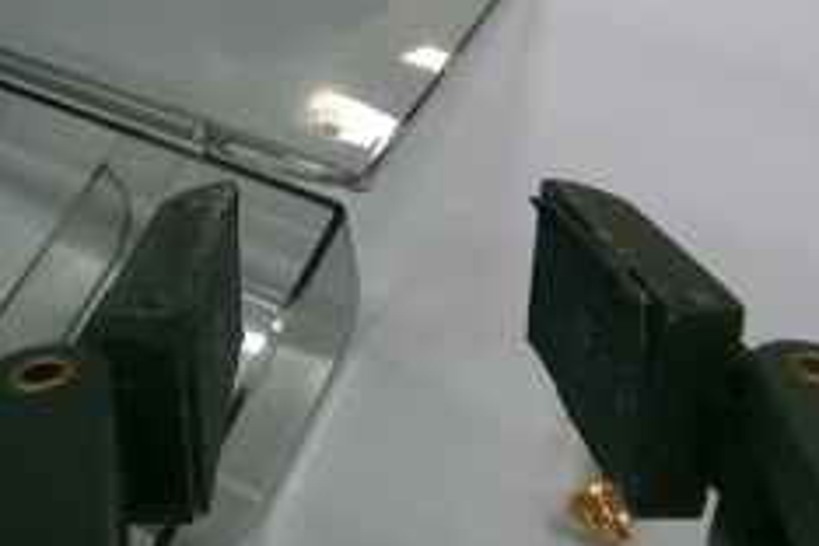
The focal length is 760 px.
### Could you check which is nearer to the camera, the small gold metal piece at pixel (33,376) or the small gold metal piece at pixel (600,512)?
small gold metal piece at pixel (33,376)

